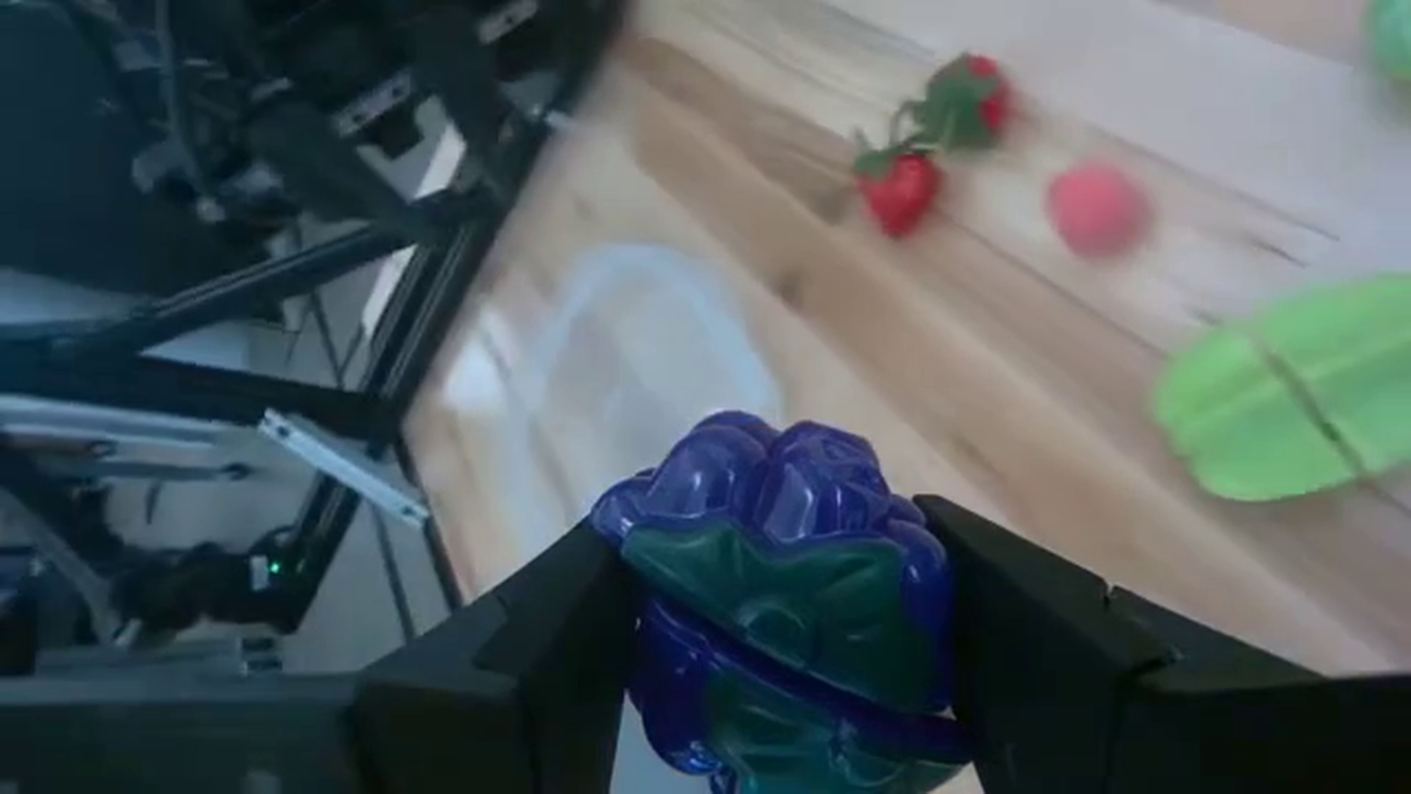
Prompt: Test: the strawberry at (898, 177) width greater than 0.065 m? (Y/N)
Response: N

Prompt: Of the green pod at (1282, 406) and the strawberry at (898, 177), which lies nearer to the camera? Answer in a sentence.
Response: Comparing the green pod at (1282, 406) with the strawberry at (898, 177), the nearer to the camera is the green pod.

